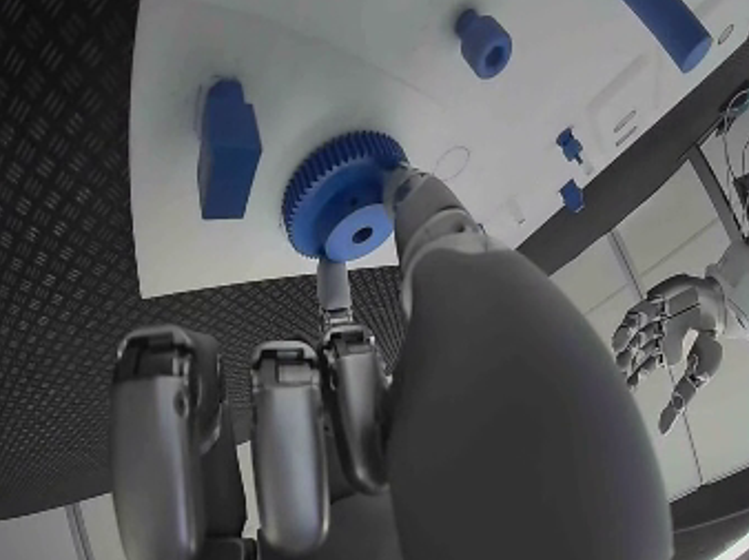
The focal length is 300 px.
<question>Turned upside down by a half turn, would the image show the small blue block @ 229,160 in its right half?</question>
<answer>Yes</answer>
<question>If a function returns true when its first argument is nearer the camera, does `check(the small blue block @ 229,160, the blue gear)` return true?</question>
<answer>Yes</answer>
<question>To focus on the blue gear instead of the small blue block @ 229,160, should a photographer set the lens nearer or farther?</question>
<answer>Farther</answer>
